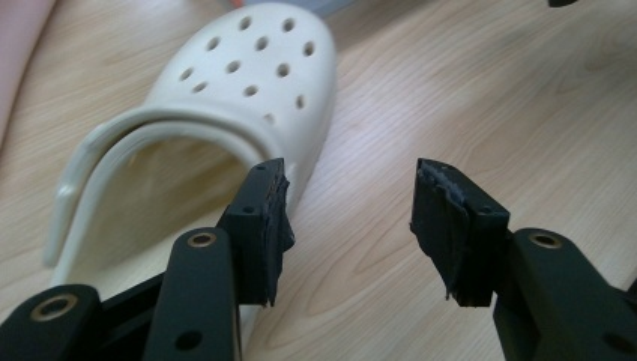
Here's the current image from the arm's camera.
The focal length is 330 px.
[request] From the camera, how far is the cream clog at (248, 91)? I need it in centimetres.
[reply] Approximately 16.6 cm.
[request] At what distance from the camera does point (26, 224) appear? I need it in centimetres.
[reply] Approximately 18.9 cm.
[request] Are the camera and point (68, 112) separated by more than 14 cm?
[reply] Yep.
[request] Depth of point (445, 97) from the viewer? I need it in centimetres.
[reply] Approximately 26.0 cm.
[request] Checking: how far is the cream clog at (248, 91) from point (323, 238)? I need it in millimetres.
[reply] Approximately 100 mm.
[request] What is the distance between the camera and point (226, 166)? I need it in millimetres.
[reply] Approximately 215 mm.
